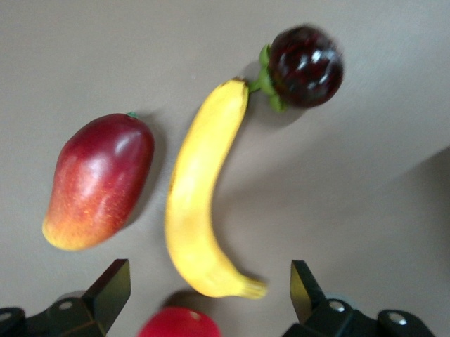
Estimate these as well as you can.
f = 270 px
far object the point at x=383, y=59 vs the oval red-orange fruit seen at x=99, y=182:
The point at x=383, y=59.
far object the pinkish-red round fruit seen at x=179, y=323 vs the point at x=422, y=284:
The point at x=422, y=284.
far object the point at x=428, y=241 vs the dark purple round fruit seen at x=306, y=67:
The point at x=428, y=241.
far object the point at x=124, y=194 vs the point at x=301, y=312:
The point at x=124, y=194.
viewer distance to the point at x=51, y=20:
0.238 metres.
the point at x=280, y=216 camera range:
0.249 metres.
